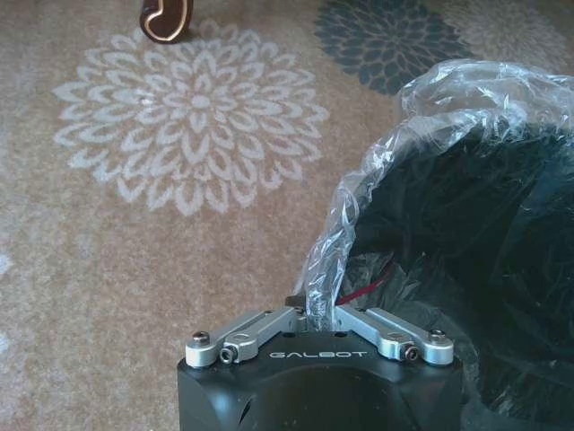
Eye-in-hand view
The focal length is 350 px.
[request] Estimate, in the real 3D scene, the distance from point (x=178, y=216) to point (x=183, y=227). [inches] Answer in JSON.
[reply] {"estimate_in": 0.7}
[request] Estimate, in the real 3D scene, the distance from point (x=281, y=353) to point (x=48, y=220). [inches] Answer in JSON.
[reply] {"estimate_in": 18.4}
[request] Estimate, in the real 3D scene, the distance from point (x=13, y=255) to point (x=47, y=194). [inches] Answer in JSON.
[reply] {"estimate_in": 3.6}
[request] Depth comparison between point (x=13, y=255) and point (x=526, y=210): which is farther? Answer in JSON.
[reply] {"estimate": "point (x=13, y=255)"}
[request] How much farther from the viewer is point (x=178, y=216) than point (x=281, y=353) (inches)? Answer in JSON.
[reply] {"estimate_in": 14.7}
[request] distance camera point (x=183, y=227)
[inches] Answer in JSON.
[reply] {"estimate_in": 19.6}
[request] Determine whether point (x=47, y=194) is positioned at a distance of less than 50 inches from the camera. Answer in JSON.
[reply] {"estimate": true}
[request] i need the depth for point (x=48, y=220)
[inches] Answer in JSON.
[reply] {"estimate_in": 18.5}
